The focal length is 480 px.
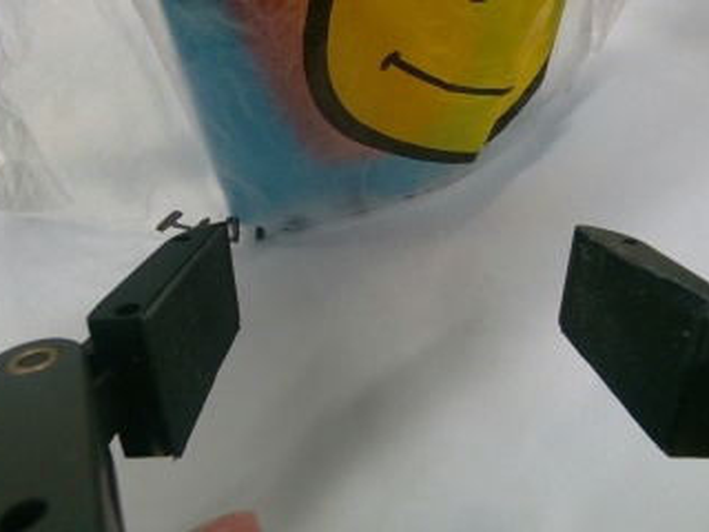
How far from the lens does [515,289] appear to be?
0.16 m

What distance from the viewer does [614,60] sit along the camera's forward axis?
0.814ft

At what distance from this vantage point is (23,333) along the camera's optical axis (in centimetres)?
15.9

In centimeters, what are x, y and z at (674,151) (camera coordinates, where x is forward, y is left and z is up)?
(20.7, -14.2, 5.0)

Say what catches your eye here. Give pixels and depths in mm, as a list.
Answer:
- bag (364,100): 140 mm

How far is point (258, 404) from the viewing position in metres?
0.14

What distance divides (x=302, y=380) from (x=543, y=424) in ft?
0.24

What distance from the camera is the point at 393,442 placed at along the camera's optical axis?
136 millimetres

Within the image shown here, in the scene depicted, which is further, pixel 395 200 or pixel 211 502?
pixel 395 200

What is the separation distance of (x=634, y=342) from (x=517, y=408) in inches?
2.54

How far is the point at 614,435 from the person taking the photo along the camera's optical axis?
0.14 metres

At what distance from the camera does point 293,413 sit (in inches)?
5.57

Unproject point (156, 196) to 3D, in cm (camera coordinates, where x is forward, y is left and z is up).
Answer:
(19.1, 7.8, 2.8)

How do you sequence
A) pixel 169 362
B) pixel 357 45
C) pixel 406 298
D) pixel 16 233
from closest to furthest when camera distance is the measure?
pixel 169 362 < pixel 357 45 < pixel 406 298 < pixel 16 233

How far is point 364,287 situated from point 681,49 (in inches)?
9.21

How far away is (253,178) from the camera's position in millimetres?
155

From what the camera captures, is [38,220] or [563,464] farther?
[38,220]

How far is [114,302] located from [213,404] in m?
0.07
